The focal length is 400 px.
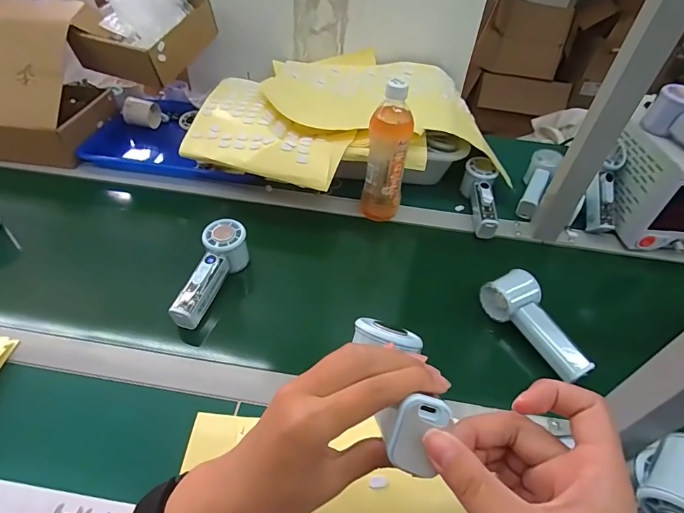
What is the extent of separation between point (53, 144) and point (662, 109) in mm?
982

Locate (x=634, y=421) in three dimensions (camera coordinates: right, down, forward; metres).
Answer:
(0.263, 0.149, 0.361)

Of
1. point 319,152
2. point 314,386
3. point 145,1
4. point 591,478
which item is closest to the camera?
point 591,478

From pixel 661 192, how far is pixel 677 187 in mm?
23

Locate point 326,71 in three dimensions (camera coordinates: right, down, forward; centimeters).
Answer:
(-3.1, -37.9, 82.2)

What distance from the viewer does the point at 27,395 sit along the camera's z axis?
1.491 ft

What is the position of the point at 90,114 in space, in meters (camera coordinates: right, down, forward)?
(-0.462, -0.260, 0.737)

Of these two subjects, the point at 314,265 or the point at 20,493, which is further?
the point at 314,265

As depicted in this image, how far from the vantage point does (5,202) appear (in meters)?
0.836

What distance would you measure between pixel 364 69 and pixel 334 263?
0.402m

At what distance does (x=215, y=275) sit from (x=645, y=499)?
0.484 meters

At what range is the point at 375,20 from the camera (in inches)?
30.37

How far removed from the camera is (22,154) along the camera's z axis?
0.715 metres

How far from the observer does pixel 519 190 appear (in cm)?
71.6

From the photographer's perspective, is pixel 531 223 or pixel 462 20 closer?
pixel 531 223

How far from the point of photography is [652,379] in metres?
0.350

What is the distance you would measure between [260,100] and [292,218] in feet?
0.668

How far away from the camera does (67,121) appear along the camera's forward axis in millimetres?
692

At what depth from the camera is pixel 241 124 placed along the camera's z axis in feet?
2.129

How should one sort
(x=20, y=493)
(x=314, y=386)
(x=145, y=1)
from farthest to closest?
(x=145, y=1), (x=20, y=493), (x=314, y=386)

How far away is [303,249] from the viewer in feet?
2.411

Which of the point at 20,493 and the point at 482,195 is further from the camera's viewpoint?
the point at 482,195

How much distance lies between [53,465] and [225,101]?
568mm
